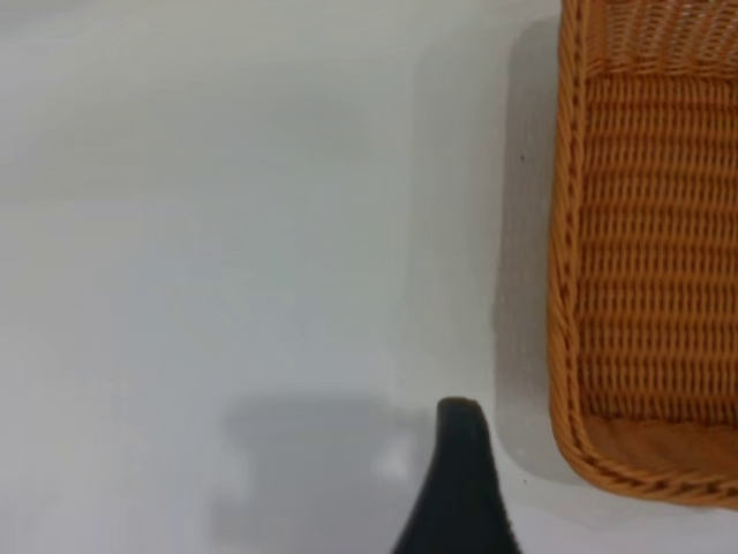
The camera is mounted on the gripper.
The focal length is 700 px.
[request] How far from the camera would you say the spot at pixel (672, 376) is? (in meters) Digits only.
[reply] 0.432
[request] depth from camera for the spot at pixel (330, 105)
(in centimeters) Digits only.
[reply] 47.0
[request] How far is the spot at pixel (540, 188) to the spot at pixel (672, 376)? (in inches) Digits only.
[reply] 5.6
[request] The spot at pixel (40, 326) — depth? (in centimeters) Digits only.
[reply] 43.8
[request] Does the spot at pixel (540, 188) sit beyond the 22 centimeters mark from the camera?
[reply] yep
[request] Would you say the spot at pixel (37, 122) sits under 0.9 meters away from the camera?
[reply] yep
